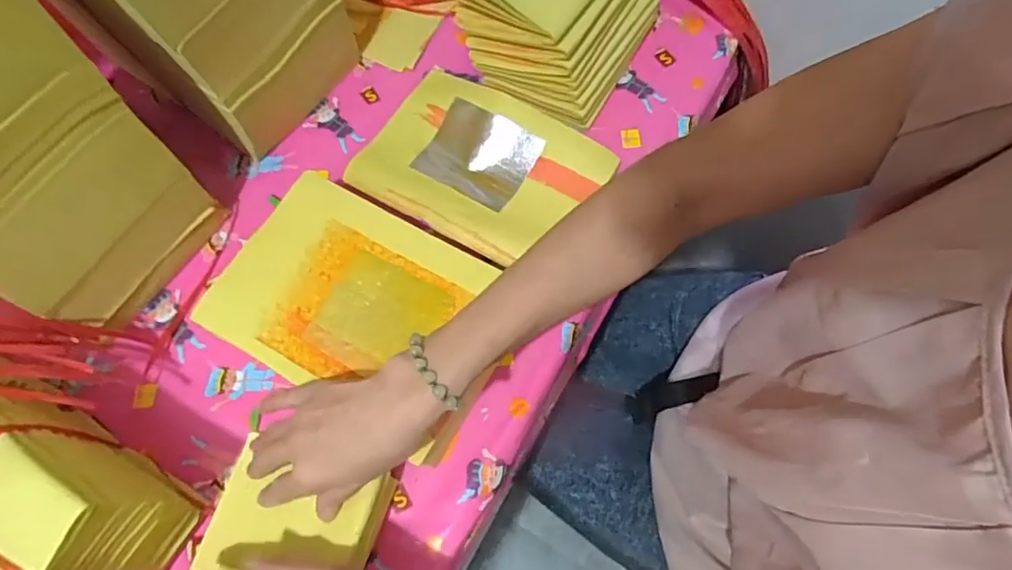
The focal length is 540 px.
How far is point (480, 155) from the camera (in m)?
0.52
